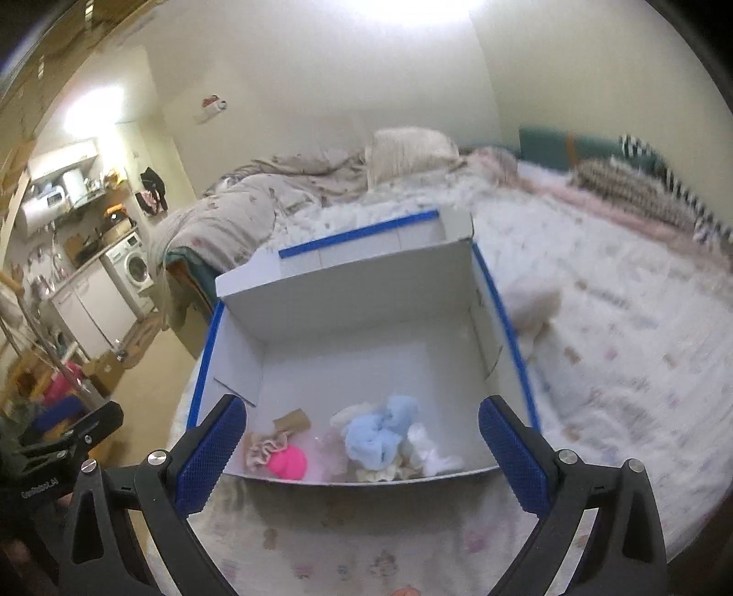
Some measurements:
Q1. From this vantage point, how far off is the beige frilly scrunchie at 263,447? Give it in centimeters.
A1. 28.6

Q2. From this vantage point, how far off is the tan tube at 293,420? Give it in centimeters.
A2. 32.9

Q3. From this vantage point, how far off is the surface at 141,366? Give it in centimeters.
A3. 157.7

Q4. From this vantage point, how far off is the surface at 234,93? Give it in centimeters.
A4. 117.9

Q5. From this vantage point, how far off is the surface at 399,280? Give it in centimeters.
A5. 33.7

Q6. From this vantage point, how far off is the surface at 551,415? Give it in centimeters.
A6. 26.7

